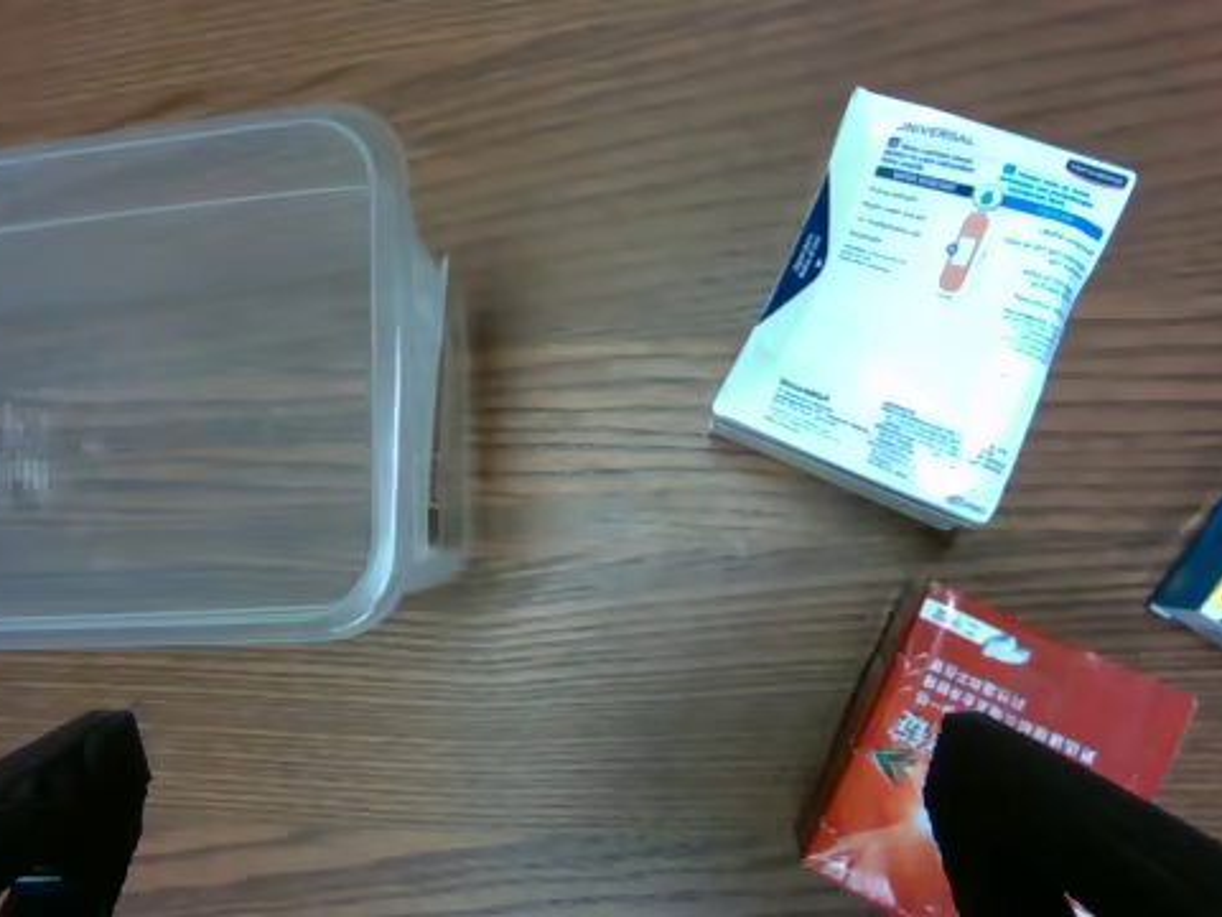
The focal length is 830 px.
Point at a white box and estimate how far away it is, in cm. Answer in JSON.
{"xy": [922, 306], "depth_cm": 23.1}
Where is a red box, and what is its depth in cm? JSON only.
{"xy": [1088, 696], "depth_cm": 21.4}
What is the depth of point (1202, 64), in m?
0.261
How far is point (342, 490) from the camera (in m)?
0.299
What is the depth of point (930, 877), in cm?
21.3
